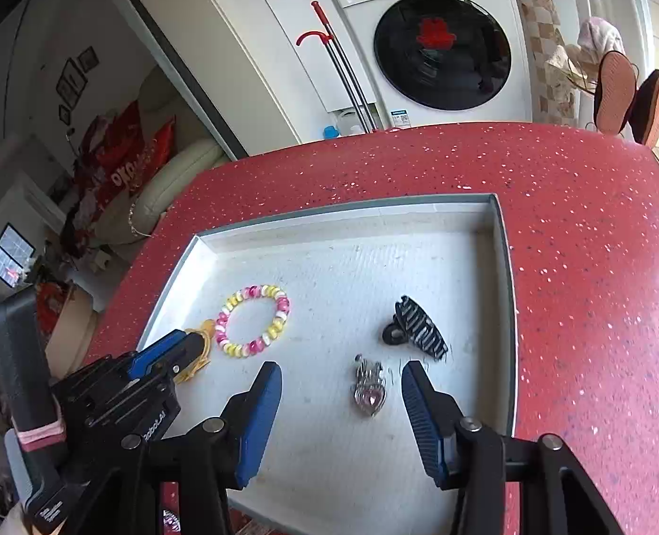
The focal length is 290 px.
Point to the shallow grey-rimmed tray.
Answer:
(501, 276)

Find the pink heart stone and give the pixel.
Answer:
(370,400)

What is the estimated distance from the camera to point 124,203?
1322 millimetres

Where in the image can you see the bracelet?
[252, 320]

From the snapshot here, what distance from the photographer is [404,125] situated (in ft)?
3.606

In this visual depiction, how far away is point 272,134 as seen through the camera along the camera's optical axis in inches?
40.24

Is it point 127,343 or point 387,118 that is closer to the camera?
point 127,343

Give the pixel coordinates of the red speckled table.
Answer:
(584,237)

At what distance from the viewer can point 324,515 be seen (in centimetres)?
11.7

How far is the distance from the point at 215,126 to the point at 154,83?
30.67 inches

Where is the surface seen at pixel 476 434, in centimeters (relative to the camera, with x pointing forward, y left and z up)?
(6.4, -4.1, -4.6)

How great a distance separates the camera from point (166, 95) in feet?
4.050

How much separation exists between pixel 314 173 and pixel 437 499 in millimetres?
334

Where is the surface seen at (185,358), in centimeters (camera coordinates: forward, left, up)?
(18.4, 10.4, -6.2)

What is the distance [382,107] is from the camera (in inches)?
42.01

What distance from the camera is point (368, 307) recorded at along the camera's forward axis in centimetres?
19.0

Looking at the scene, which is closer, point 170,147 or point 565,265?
point 565,265

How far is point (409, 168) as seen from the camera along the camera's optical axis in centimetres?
27.2

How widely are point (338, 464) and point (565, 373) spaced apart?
0.138 meters

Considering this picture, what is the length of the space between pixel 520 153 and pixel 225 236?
1.006 feet

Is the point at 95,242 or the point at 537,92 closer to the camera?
the point at 537,92
